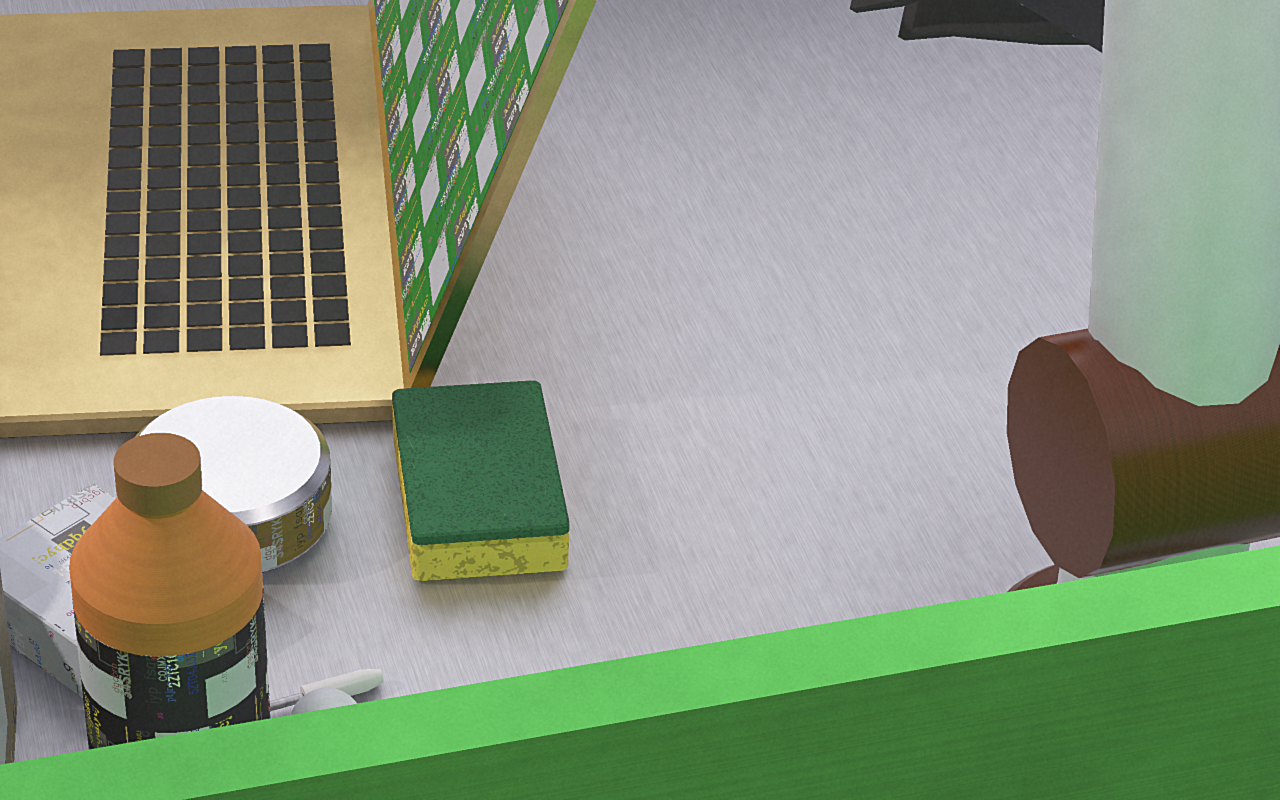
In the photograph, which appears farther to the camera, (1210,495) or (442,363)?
(442,363)

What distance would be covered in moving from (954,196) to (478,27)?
27.6 cm

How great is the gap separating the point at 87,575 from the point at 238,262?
35.0cm

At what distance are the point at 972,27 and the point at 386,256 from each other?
300mm

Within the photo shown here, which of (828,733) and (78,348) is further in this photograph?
(78,348)

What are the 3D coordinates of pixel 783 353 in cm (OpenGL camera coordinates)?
(6.6, 2.1, -131.9)

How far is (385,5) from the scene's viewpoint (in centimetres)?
148.7

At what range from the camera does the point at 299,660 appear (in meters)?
1.14

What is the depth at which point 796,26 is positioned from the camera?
5.100 ft

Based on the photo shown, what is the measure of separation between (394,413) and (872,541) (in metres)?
0.21

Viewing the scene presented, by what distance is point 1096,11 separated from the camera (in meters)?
1.15

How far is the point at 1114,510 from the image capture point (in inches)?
39.52

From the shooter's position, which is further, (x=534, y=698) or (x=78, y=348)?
(x=78, y=348)

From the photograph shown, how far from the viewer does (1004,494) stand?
48.96 inches

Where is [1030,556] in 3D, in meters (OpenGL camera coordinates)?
(0.164, -0.066, -1.212)

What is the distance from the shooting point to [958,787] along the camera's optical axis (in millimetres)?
687

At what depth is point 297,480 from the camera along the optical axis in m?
1.18
